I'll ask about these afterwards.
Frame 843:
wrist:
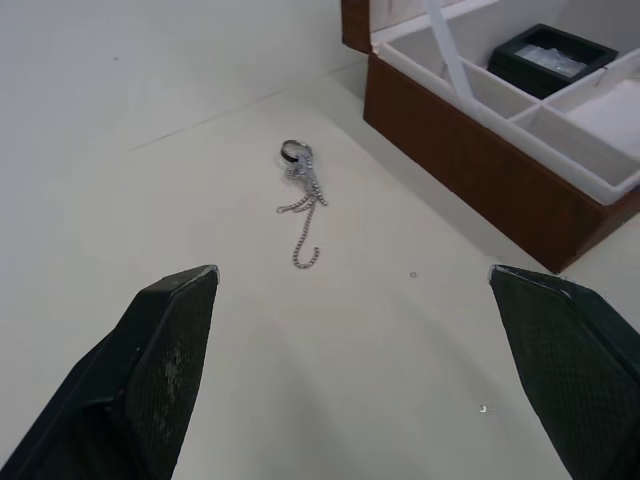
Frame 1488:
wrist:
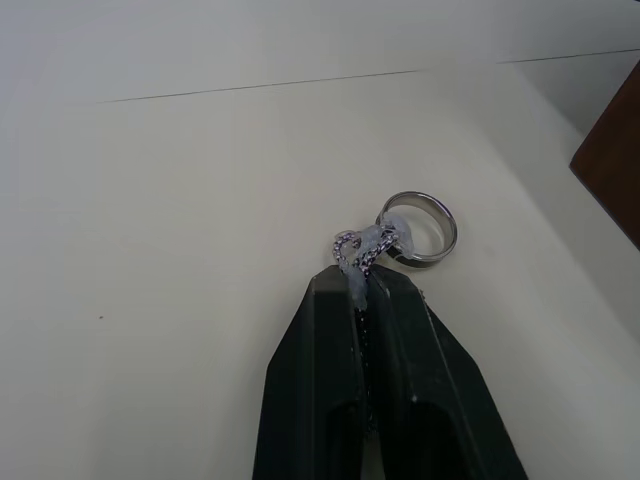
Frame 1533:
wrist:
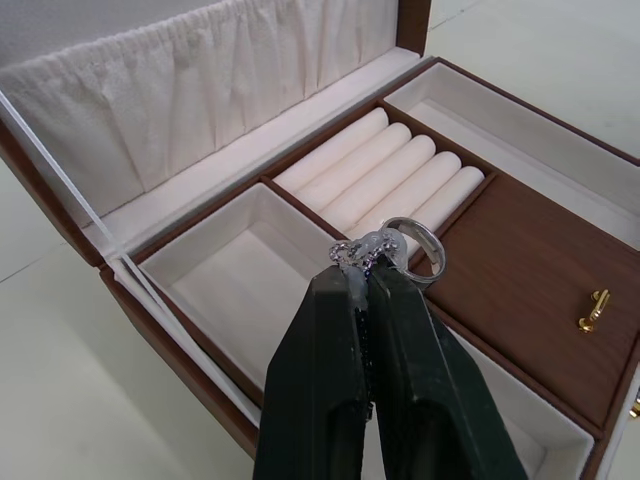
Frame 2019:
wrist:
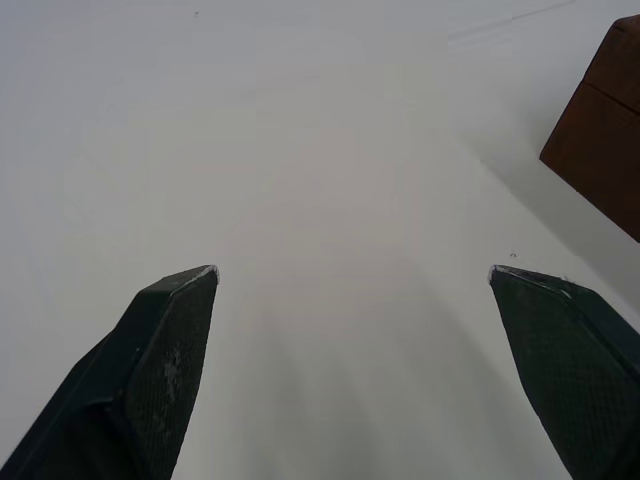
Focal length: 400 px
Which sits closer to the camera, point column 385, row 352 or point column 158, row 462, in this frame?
point column 158, row 462

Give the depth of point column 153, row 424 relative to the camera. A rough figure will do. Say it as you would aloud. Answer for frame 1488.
nine centimetres

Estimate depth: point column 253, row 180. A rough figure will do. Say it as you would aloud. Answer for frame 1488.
thirteen centimetres

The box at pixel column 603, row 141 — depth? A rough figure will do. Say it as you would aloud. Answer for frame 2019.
twenty centimetres

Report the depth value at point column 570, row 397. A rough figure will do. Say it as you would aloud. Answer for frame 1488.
nine centimetres

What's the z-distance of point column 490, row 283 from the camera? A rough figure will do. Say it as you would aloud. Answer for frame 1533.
fifteen centimetres

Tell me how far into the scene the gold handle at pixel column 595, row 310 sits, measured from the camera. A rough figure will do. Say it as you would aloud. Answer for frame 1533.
fourteen centimetres

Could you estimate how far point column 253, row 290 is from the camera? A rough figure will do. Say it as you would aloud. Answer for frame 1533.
sixteen centimetres

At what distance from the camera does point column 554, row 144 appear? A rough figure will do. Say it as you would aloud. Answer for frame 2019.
twenty-three centimetres

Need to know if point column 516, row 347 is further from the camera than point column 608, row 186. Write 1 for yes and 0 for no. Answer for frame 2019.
0

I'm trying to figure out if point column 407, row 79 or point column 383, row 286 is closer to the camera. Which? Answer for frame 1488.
point column 383, row 286

